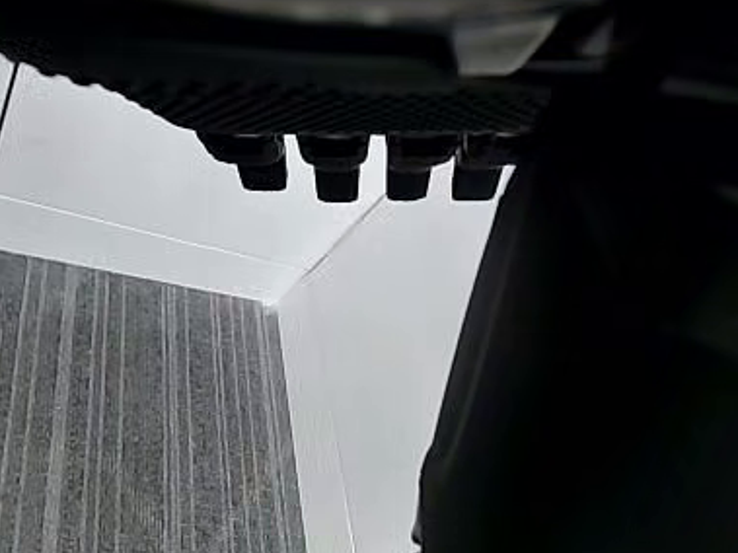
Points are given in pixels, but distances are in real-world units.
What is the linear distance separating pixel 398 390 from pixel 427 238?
6.42 inches

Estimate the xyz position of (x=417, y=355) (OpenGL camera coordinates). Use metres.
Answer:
(0.050, -0.080, -0.596)

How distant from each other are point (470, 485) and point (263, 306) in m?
0.80

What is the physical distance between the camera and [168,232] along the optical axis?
0.69 metres

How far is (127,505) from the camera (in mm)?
595

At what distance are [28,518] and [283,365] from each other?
0.35 meters

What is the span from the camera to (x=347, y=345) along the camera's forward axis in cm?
69.6

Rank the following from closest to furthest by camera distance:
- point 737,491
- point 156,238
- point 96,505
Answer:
1. point 737,491
2. point 96,505
3. point 156,238

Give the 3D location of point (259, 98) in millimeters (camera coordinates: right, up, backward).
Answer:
(-12, 20, -65)

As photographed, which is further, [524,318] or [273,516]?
[273,516]

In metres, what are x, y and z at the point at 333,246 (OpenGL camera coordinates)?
(-0.045, 0.040, -0.756)

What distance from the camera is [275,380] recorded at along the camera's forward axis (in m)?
0.78

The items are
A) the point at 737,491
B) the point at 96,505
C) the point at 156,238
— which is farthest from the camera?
the point at 156,238

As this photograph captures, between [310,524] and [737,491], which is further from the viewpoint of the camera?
[310,524]

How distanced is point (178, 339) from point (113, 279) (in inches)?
4.26

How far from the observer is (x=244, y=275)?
78.2cm

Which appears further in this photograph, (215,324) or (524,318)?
(215,324)

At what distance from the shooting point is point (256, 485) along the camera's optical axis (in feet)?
2.26

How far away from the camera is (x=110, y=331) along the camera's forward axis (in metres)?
0.68

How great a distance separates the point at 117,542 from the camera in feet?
1.88

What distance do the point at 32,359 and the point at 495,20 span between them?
0.68 metres

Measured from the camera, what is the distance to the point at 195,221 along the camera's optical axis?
677 mm

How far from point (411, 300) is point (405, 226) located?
8.7 centimetres
